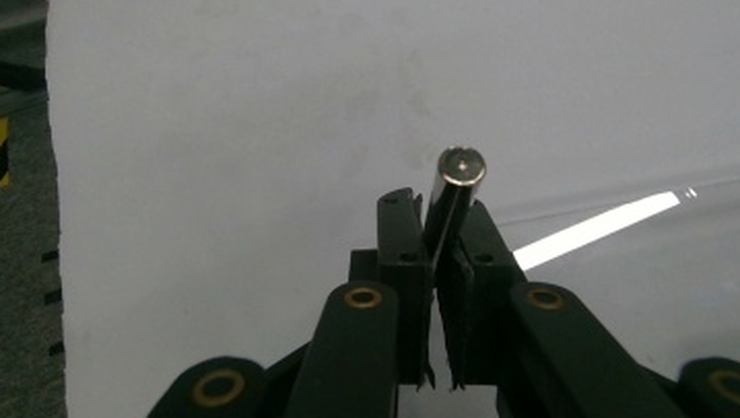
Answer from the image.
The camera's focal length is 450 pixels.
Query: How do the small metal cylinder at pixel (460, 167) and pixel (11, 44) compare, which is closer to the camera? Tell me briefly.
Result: The small metal cylinder at pixel (460, 167), by the look of it.
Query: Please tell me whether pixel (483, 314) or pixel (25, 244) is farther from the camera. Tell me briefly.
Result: Pixel (25, 244) is the more distant one.
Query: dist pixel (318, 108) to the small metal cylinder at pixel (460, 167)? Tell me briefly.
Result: About 0.104 m apart.
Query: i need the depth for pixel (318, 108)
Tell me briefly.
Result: Depth: 0.166 m.
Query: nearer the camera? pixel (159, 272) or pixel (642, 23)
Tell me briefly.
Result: Pixel (159, 272) is closer to the camera.
